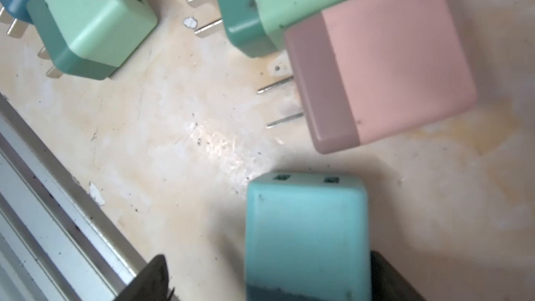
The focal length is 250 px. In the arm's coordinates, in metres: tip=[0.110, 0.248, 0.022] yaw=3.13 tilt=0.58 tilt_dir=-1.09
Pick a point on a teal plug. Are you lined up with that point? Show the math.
Teal plug: pixel (308, 241)
Going straight down, the gripper lands at: (262, 272)
Gap right in the picture ≈ 0.019 m
Gap up in the picture ≈ 0.016 m
Picture right, in the arm's axes = (cos(yaw), sin(yaw)) = (cos(3.13), sin(3.13)) = (-1.000, 0.012)
Picture up, in the arm's axes = (-sin(yaw), cos(yaw)) = (-0.012, -1.000)
Move = gap right × picture right + gap up × picture up = 0.019 × (-1.000, 0.012) + 0.016 × (-0.012, -1.000) = (-0.019, -0.016) m
Goal = tip + move = (0.110, 0.248) + (-0.019, -0.016) = (0.091, 0.232) m
Length of the move = √((-0.019)² + (-0.016)²) = 0.025 m
Lined up (within 0.02 m)? 0.025 ≥ 0.02, so no
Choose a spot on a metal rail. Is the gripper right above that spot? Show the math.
Metal rail: pixel (13, 156)
Going straight down, the gripper lands at: (262, 272)
Gap right in the picture ≈ -0.174 m
Gap up in the picture ≈ 0.035 m
Picture right, in the arm's axes = (cos(yaw), sin(yaw)) = (cos(3.13), sin(3.13)) = (-1.000, 0.012)
Picture up, in the arm's axes = (-sin(yaw), cos(yaw)) = (-0.012, -1.000)
Move = gap right × picture right + gap up × picture up = -0.174 × (-1.000, 0.012) + 0.035 × (-0.012, -1.000) = (0.174, -0.037) m
Goal = tip + move = (0.110, 0.248) + (0.174, -0.037) = (0.284, 0.211) m
Length of the move = √(0.174² + (-0.037)²) = 0.178 m
Lined up (within 0.02 m)? 0.178 ≥ 0.02, so no
